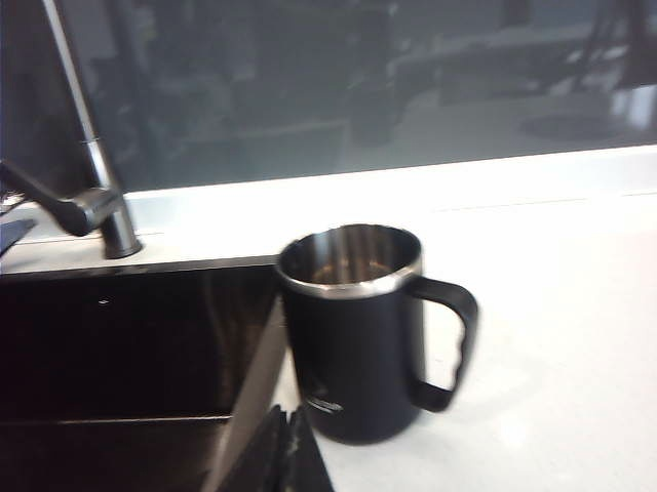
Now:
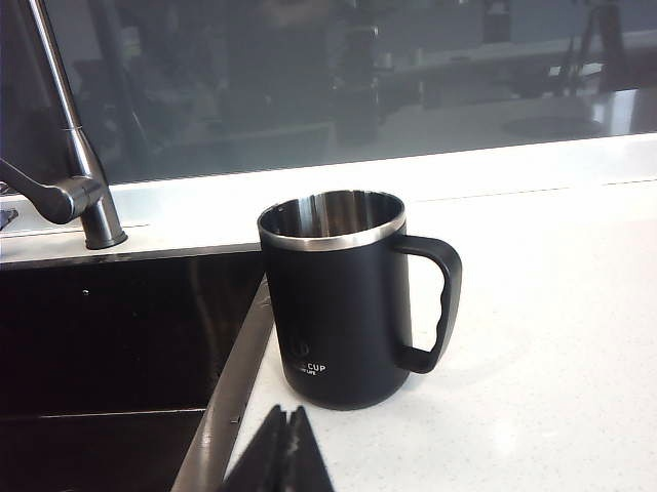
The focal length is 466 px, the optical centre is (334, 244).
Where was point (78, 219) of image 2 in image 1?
[94, 230]
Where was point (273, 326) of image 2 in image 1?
[288, 352]
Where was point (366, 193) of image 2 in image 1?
[385, 227]
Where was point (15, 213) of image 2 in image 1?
[33, 223]
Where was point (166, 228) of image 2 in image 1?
[181, 236]
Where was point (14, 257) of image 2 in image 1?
[32, 266]
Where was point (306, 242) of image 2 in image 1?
[323, 290]
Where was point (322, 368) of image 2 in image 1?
[338, 407]
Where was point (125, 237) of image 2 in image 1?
[141, 246]
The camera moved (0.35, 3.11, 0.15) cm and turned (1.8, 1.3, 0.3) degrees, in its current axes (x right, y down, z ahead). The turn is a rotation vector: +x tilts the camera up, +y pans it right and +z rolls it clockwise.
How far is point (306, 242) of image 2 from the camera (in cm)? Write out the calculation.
Match in image 1: (323, 290)
Lens distortion: small
Without the rotation = (323, 290) rotated by (-1.8, -1.3, -0.3) degrees = (313, 305)
Parallax in y = 305 − 242 = 63 px
Pixels from centre = 305 − 244 = 61 px
Depth = (focal length × move down − pixels from centre × move ahead) / parallax = (466 × 3.11 − 61 × 0.15) / 63 = (1449.26 − 9.15) / 63 = 1440.11 / 63 = 22.9 cm
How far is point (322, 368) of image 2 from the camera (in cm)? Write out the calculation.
Match in image 1: (338, 407)
Lens distortion: small
Without the rotation = (338, 407) rotated by (-1.8, -1.3, -0.3) degrees = (328, 424)
Parallax in y = 424 − 368 = 56 px
Pixels from centre = 424 − 244 = 180 px
Depth = (focal length × move down − pixels from centre × move ahead) / parallax = (466 × 3.11 − 180 × 0.15) / 56 = (1449.26 − 27) / 56 = 1422.26 / 56 = 25.4 cm
